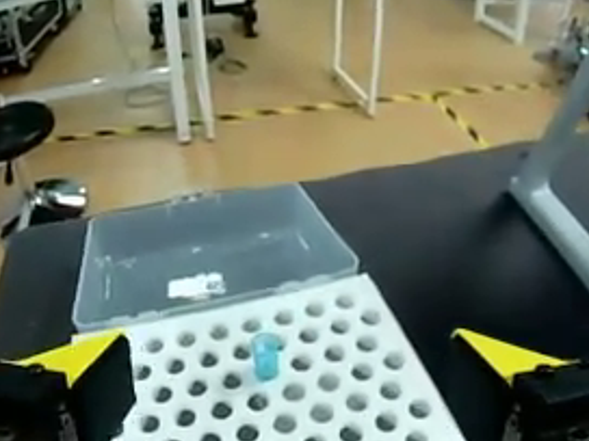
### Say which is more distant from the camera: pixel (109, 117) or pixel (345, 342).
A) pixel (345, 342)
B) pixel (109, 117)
B)

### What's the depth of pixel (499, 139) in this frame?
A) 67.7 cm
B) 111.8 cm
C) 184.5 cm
C)

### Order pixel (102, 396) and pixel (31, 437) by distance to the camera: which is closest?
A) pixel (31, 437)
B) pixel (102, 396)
A)

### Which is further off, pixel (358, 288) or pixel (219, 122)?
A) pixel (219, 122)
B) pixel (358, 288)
A)

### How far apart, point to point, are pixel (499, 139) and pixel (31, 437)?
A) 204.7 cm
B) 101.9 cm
A)

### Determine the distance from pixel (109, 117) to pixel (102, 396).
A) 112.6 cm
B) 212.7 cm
B)

